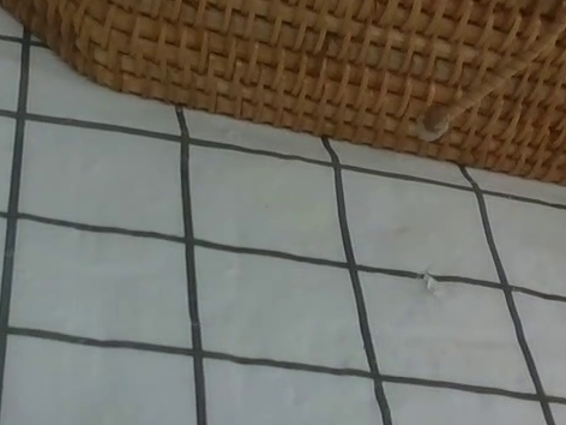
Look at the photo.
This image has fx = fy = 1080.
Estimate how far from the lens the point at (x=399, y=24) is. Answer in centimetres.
31.2 cm
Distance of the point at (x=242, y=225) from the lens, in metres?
0.298 m
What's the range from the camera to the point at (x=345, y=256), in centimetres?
30.3 cm
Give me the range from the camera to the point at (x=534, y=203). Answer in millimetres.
345 mm
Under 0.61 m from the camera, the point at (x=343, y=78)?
yes
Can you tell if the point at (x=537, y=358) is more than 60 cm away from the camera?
no
